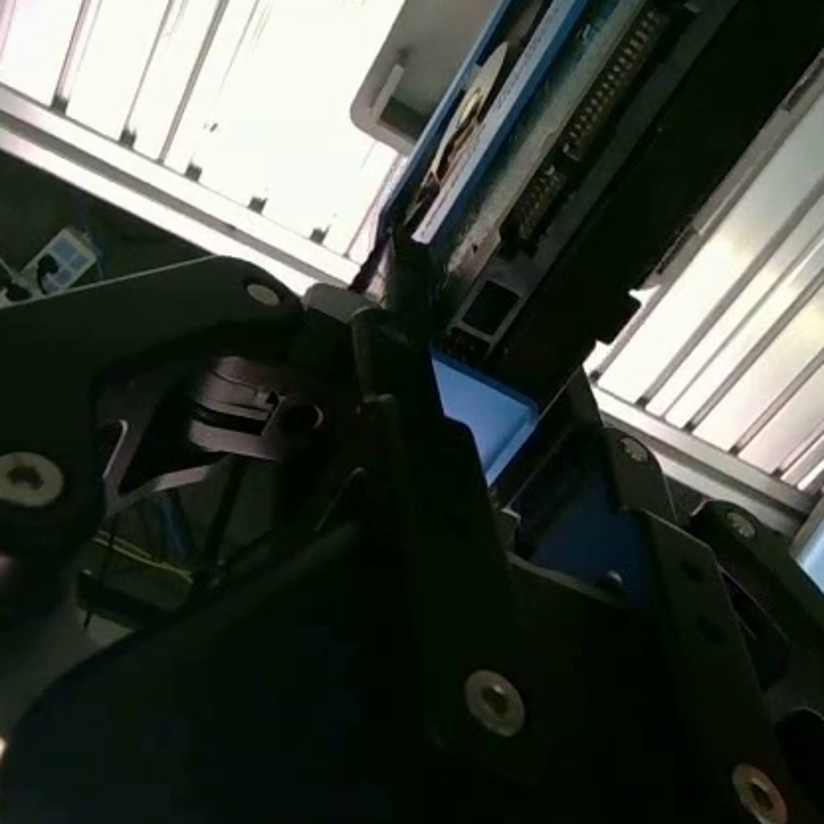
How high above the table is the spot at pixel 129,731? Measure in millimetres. 407
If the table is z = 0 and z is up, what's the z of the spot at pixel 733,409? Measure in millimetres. 0
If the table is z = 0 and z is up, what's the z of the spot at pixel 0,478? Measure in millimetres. 390
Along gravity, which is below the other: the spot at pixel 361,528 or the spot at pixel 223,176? spot at pixel 223,176
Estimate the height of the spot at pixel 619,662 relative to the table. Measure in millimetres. 385
